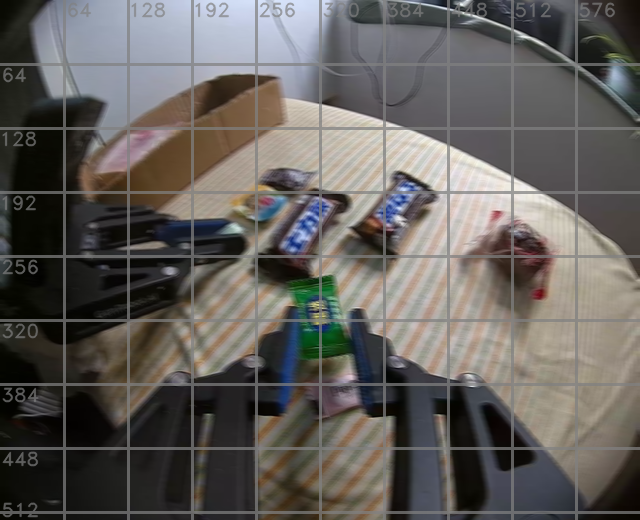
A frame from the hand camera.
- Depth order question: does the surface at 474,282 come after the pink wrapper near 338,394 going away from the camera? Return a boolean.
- True
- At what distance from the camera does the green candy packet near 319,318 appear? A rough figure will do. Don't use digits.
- Twelve centimetres.
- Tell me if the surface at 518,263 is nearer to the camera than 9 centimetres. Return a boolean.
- False
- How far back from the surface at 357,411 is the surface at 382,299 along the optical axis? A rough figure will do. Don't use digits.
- Four centimetres.
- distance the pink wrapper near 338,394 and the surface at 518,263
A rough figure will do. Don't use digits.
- Fifteen centimetres.
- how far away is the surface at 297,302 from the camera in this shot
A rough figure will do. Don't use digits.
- Thirteen centimetres.
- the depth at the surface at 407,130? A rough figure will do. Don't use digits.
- Twenty-six centimetres.
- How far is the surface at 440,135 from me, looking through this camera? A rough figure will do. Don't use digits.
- Fifty-three centimetres.
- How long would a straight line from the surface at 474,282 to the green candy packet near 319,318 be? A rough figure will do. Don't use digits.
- Eleven centimetres.
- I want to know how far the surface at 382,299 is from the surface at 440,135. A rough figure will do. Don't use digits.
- Fifty-six centimetres.
